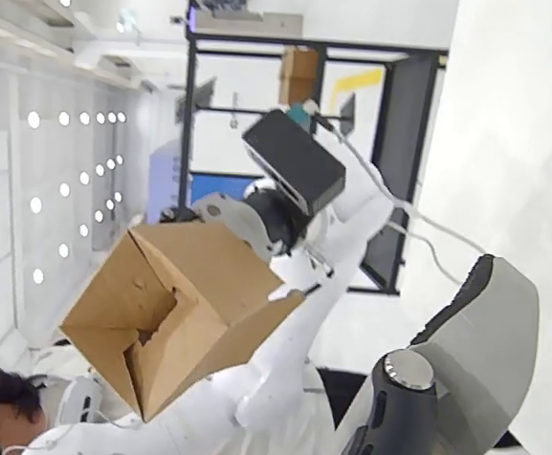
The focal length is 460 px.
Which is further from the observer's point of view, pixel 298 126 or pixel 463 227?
pixel 463 227

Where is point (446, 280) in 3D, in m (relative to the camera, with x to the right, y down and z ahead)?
(0.237, 0.077, 0.708)

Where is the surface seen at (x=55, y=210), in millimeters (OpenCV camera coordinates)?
(-2781, -202, 5337)

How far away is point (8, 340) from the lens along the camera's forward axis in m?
4.75

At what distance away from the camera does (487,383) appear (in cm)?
9.0

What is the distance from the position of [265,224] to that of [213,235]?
6.1 centimetres

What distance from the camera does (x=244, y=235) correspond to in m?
0.35

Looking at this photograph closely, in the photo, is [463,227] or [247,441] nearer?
[463,227]

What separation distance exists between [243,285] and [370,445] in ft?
0.71

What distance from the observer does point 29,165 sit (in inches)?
194.43

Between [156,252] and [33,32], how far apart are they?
5.61 m

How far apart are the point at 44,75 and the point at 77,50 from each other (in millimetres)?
548

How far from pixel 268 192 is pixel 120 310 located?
0.16m

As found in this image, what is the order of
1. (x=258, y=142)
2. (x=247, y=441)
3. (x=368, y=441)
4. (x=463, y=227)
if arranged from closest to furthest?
1. (x=368, y=441)
2. (x=258, y=142)
3. (x=463, y=227)
4. (x=247, y=441)

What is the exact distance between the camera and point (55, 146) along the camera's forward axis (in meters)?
5.28

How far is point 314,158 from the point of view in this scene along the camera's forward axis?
294 millimetres

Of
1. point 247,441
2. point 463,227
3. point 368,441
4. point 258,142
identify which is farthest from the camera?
point 247,441

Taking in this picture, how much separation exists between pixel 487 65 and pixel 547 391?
39.5cm

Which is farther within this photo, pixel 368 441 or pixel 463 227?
pixel 463 227

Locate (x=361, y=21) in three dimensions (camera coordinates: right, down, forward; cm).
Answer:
(49.8, -126.8, 293.7)

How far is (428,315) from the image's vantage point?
0.75 metres

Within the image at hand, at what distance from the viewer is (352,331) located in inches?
115.52

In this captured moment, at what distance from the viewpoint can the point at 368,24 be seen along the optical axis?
9.228ft
